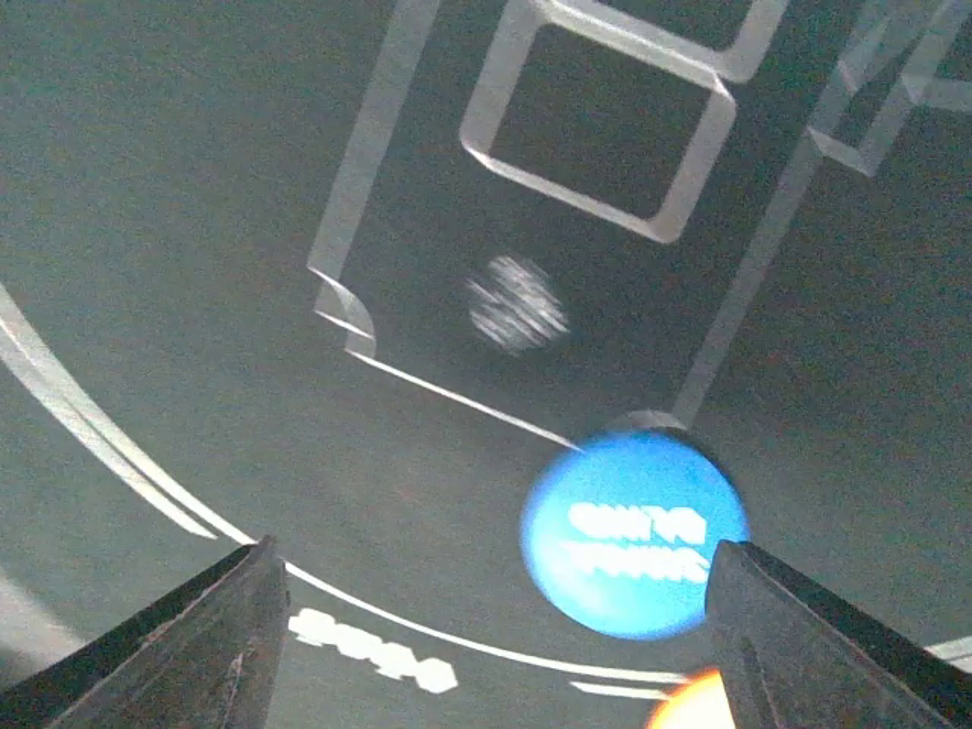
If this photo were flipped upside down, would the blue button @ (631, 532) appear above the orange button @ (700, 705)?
No.
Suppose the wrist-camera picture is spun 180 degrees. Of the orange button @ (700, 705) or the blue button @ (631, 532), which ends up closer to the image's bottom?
The blue button.
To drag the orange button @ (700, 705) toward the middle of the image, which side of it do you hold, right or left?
Left.
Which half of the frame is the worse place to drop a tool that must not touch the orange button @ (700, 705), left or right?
Right.
